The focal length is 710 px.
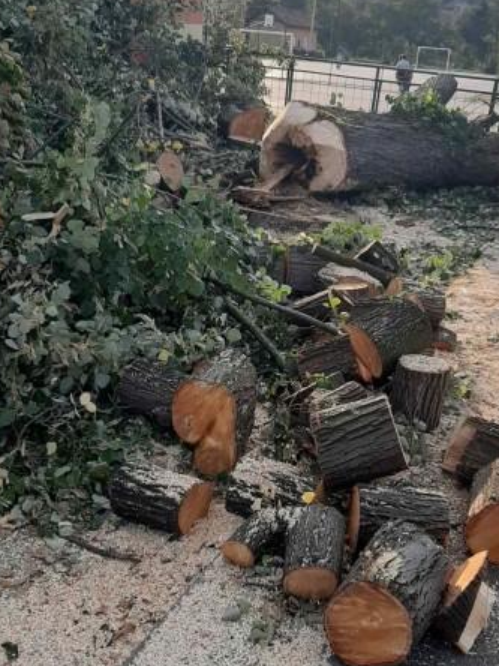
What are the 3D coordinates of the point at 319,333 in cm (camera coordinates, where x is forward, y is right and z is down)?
(437, 43, 0)

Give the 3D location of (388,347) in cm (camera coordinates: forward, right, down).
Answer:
(401, 79, 8)

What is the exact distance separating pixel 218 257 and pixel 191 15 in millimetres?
8697

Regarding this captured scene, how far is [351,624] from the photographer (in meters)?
2.36

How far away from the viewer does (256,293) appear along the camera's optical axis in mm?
4551

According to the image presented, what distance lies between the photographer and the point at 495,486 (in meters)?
2.96

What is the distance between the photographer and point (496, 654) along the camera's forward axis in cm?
251

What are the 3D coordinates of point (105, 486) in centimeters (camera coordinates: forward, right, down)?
(316, -63, 68)

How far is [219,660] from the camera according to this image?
241cm

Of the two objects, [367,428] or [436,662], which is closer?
[436,662]

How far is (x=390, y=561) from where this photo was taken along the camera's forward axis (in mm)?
2434

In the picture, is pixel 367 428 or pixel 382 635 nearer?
pixel 382 635

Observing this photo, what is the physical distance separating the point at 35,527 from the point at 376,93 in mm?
12412

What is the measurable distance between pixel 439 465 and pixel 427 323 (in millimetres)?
990

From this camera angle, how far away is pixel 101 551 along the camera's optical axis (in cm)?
286

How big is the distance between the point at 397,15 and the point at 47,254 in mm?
71160

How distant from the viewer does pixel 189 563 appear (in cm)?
285

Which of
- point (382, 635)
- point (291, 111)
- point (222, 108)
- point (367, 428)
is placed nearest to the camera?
point (382, 635)

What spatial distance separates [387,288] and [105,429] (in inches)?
105

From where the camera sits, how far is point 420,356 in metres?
3.98

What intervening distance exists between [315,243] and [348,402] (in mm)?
2201

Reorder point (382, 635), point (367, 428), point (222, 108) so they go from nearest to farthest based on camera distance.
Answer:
point (382, 635) → point (367, 428) → point (222, 108)

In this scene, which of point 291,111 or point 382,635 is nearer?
point 382,635
